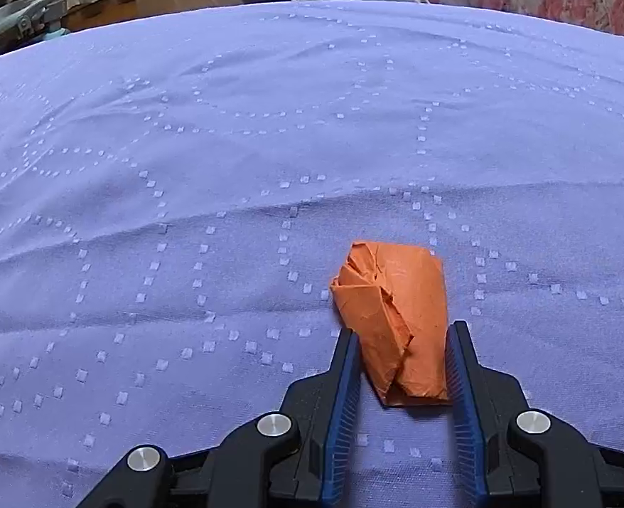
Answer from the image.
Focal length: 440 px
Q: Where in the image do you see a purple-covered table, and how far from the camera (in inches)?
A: [183, 154], 7.8 inches
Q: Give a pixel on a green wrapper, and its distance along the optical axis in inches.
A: There isn't a green wrapper in this view.
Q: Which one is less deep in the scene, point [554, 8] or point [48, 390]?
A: point [48, 390]
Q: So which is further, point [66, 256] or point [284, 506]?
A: Probably point [66, 256].
